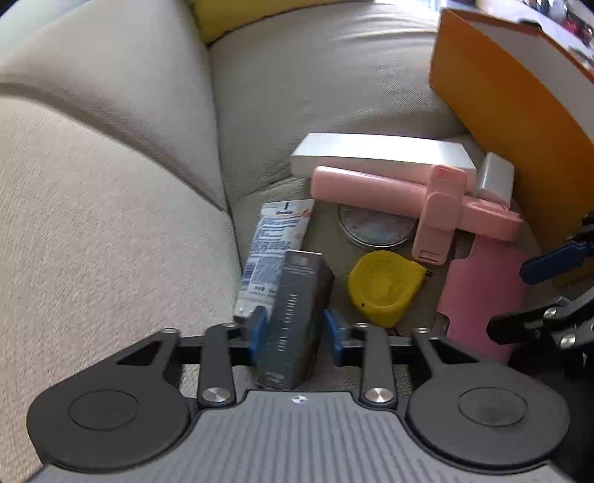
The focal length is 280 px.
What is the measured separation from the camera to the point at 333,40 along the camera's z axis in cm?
36.6

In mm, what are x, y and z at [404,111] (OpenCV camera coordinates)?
(116, -158, 273)

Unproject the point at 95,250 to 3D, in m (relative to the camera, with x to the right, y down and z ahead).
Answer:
(-0.112, 0.000, 0.120)

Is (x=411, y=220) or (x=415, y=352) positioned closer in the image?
(x=415, y=352)

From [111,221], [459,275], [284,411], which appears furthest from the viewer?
[459,275]

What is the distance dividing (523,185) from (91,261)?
337mm

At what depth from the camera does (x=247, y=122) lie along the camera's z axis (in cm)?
32.0

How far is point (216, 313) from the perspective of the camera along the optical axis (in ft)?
0.648

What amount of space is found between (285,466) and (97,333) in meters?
0.113

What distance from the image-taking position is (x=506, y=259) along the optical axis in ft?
0.594

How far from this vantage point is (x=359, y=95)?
29.4 cm

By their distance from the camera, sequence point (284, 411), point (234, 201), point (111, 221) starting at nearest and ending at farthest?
point (284, 411) → point (111, 221) → point (234, 201)

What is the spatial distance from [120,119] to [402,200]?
0.801ft

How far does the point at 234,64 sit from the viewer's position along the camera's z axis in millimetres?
397

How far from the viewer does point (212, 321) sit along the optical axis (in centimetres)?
19.0

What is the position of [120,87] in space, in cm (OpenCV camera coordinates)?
(-17.0, -15.3, 18.5)

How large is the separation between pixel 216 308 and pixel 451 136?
28.9 centimetres

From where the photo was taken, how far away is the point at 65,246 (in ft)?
0.334

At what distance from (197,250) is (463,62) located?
1.043 feet

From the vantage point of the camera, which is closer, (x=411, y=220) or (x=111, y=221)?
(x=111, y=221)

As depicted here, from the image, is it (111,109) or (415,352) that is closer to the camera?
(415,352)

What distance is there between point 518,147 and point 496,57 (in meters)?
0.087

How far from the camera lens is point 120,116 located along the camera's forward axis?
18.0 cm
